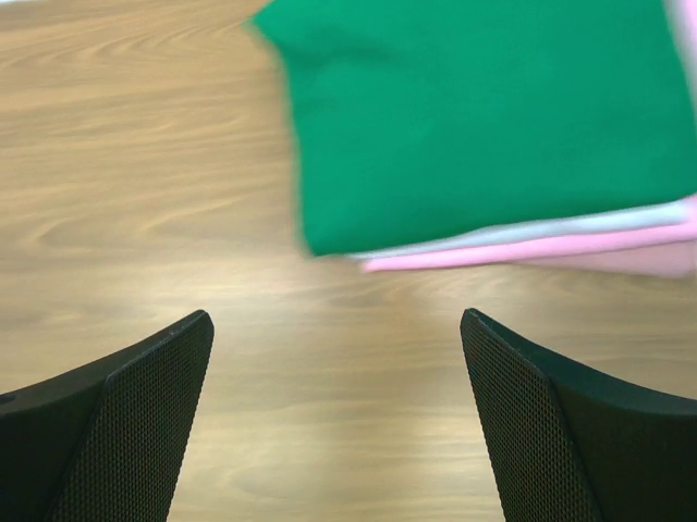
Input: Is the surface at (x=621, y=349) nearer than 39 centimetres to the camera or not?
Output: Yes.
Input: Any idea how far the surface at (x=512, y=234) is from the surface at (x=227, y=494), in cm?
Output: 29.9 centimetres.
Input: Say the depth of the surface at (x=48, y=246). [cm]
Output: 38.5 centimetres.
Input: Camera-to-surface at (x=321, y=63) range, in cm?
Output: 28.6 centimetres.
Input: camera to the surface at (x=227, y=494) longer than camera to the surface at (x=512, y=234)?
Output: Yes.
